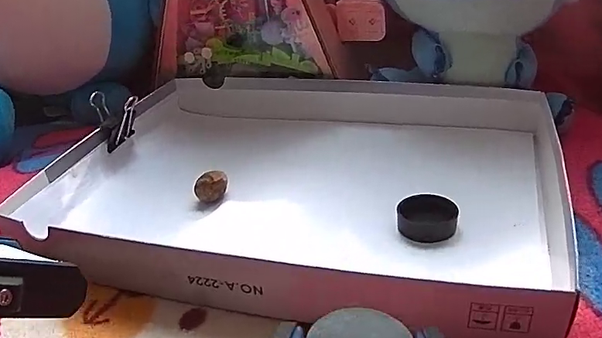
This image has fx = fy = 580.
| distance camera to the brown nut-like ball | 33.6 cm. |
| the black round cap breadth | 3.2 cm. |
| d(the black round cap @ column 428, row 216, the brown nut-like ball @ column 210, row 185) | 13.0 cm. |
